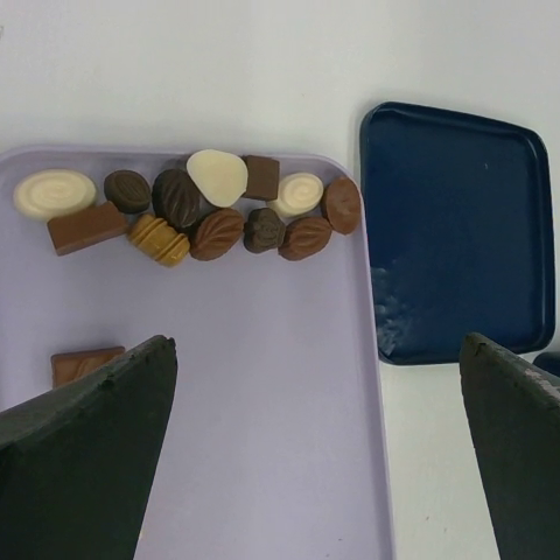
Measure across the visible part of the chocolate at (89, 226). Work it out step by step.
True size ≈ 3.5 cm
Edge pixels: (52, 239), (122, 215)
Apparent size = sqrt((122 - 52)^2 + (239 - 215)^2) = 74 px
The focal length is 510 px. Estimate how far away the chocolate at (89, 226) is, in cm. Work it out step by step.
Depth = focal length * true size / apparent size = 510 * 3.5 / 74 = 24.1 cm
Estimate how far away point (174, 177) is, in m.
0.275
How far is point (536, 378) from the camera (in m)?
0.104
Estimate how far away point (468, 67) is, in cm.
40.4
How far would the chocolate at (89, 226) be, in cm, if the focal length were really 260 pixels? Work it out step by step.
Depth = focal length * true size / apparent size = 260 * 3.5 / 74 = 12.3 cm
